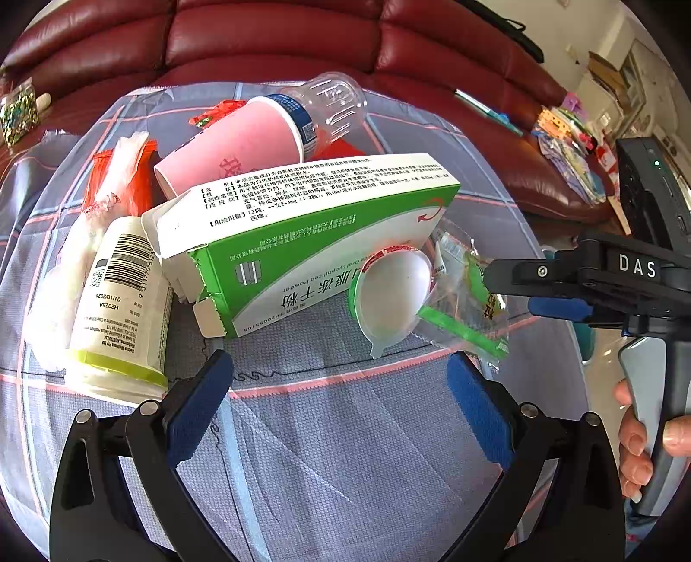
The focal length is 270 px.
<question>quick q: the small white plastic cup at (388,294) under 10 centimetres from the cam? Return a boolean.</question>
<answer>False</answer>
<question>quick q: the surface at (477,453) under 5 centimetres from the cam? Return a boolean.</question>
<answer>False</answer>
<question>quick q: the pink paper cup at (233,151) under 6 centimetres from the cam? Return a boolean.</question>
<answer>False</answer>
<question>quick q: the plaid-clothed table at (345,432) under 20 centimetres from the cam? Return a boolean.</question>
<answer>True</answer>
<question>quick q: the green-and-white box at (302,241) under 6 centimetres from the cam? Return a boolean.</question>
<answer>False</answer>
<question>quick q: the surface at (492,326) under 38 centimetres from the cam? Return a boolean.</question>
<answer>True</answer>
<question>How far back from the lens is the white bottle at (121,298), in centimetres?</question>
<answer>8.3 centimetres.</answer>
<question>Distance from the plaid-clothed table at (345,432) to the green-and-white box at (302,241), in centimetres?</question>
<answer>10.0 centimetres.</answer>
